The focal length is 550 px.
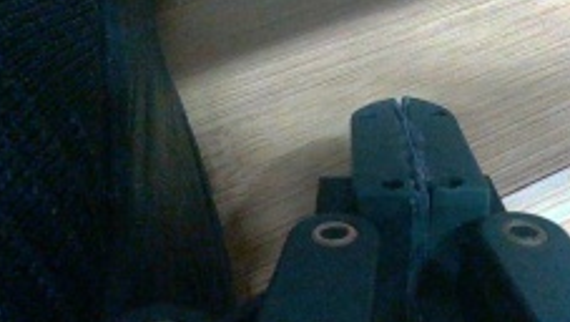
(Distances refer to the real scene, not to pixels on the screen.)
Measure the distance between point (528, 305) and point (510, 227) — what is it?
0.02 m

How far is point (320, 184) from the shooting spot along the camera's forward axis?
9.0 cm

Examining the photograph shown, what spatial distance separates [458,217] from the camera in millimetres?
73

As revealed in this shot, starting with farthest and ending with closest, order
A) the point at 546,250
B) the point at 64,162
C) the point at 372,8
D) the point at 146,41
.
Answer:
the point at 372,8 → the point at 146,41 → the point at 64,162 → the point at 546,250

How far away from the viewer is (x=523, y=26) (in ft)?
0.43

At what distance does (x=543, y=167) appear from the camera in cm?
11.0

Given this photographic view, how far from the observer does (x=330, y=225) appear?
2.83 inches

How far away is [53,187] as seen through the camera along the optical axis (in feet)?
0.29

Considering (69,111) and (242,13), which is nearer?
(69,111)

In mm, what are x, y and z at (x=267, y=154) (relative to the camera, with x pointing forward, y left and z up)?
(120, 3, 1)

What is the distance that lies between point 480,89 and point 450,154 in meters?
0.05

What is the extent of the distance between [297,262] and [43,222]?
42mm

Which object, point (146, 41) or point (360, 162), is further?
point (146, 41)

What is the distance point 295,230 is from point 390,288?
0.058 ft

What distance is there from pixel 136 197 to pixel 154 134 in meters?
0.01

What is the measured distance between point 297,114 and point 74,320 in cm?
6.5

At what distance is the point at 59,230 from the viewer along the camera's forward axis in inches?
3.21

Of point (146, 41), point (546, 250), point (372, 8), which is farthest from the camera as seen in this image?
point (372, 8)

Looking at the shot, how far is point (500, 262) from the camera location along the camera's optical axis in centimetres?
6.2

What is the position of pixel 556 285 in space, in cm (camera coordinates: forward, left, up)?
(5.7, -2.9, -1.4)

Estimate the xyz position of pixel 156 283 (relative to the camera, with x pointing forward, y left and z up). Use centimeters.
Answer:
(8.2, 1.8, -1.7)

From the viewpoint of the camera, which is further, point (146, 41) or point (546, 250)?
point (146, 41)

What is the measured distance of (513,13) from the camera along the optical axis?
0.13 metres
